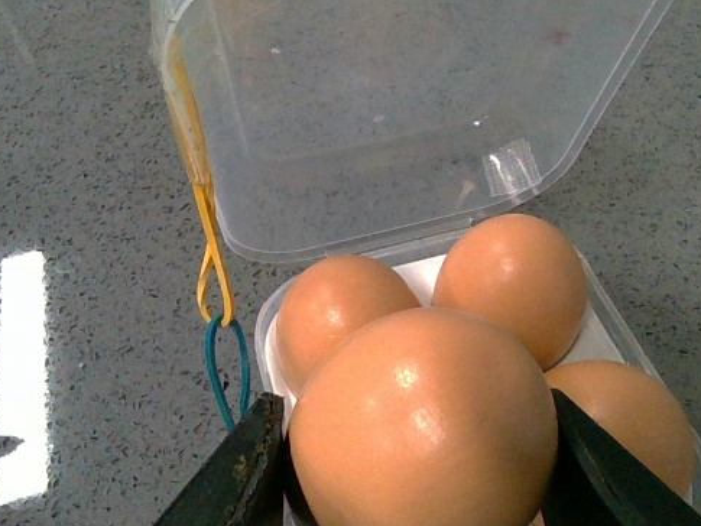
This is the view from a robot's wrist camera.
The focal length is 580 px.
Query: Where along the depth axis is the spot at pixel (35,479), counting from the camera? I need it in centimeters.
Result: Roughly 17.7 centimeters
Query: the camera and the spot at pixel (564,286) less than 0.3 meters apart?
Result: Yes
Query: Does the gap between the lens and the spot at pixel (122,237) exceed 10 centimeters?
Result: Yes
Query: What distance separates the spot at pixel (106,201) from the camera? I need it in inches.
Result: Roughly 9.8 inches
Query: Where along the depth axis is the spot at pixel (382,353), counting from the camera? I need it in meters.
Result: Roughly 0.082 meters
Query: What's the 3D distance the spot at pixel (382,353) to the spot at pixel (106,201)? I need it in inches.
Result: Roughly 8.0 inches
